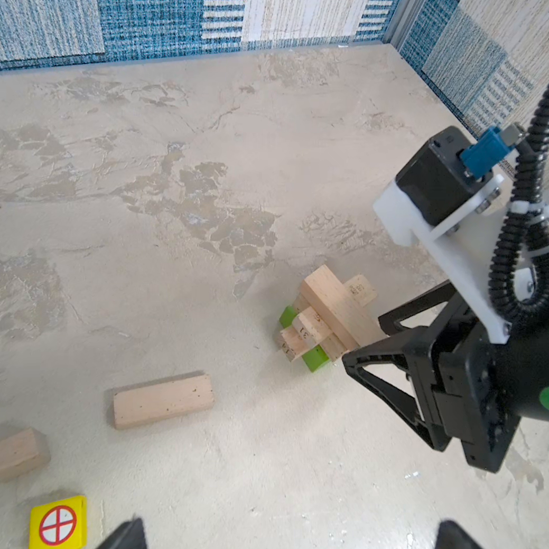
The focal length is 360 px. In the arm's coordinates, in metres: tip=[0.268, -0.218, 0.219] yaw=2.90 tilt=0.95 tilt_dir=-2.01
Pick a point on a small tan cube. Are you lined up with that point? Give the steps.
Small tan cube: pixel (15, 453)
Going straight down, the gripper lands at: (216, 495)
Offset right in the image ~ -0.133 m
Offset up in the image ~ 0.024 m
Image right, in the arm's axes = (cos(yaw), sin(yaw)) = (cos(2.90), sin(2.90)) = (-0.971, 0.239)
Image up, in the arm's axes = (-sin(yaw), cos(yaw)) = (-0.239, -0.971)
Move = offset right * image right + offset up * image up = -0.133 * (-0.971, 0.239) + 0.024 * (-0.239, -0.971) = (0.123, -0.055) m
Goal = tip + move = (0.268, -0.218) + (0.123, -0.055) = (0.391, -0.273) m
Length of the move = sqrt(0.123**2 + (-0.055)**2) = 0.135 m
Lined up (within 0.02 m)? 0.135 >= 0.02, so no
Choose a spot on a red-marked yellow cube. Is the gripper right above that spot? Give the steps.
Red-marked yellow cube: pixel (57, 528)
Going straight down, the gripper lands at: (216, 495)
Offset right in the image ~ -0.100 m
Offset up in the image ~ -0.016 m
Image right, in the arm's axes = (cos(yaw), sin(yaw)) = (cos(2.90), sin(2.90)) = (-0.971, 0.239)
Image up, in the arm's axes = (-sin(yaw), cos(yaw)) = (-0.239, -0.971)
Move = offset right * image right + offset up * image up = -0.100 * (-0.971, 0.239) + (-0.016) * (-0.239, -0.971) = (0.101, -0.008) m
Goal = tip + move = (0.268, -0.218) + (0.101, -0.008) = (0.369, -0.226) m
Length of the move = sqrt(0.101**2 + (-0.008)**2) = 0.101 m
Lined up (within 0.02 m)? 0.101 >= 0.02, so no
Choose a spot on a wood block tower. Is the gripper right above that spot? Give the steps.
Wood block tower: pixel (325, 320)
Going straight down, the gripper lands at: (216, 495)
Offset right in the image ~ 0.064 m
Offset up in the image ~ 0.111 m
Image right, in the arm's axes = (cos(yaw), sin(yaw)) = (cos(2.90), sin(2.90)) = (-0.971, 0.239)
Image up, in the arm's axes = (-sin(yaw), cos(yaw)) = (-0.239, -0.971)
Move = offset right * image right + offset up * image up = 0.064 * (-0.971, 0.239) + 0.111 * (-0.239, -0.971) = (-0.089, -0.092) m
Goal = tip + move = (0.268, -0.218) + (-0.089, -0.092) = (0.179, -0.310) m
Length of the move = sqrt((-0.089)**2 + (-0.092)**2) = 0.128 m
Lined up (within 0.02 m)? 0.128 >= 0.02, so no
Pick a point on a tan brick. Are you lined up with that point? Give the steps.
Tan brick: pixel (163, 400)
Going straight down, the gripper lands at: (216, 495)
Offset right in the image ~ -0.048 m
Offset up in the image ~ 0.064 m
Image right, in the arm's axes = (cos(yaw), sin(yaw)) = (cos(2.90), sin(2.90)) = (-0.971, 0.239)
Image up, in the arm's axes = (-sin(yaw), cos(yaw)) = (-0.239, -0.971)
Move = offset right * image right + offset up * image up = -0.048 * (-0.971, 0.239) + 0.064 * (-0.239, -0.971) = (0.031, -0.074) m
Goal = tip + move = (0.268, -0.218) + (0.031, -0.074) = (0.299, -0.292) m
Length of the move = sqrt(0.031**2 + (-0.074)**2) = 0.080 m
Lined up (within 0.02 m)? 0.080 >= 0.02, so no
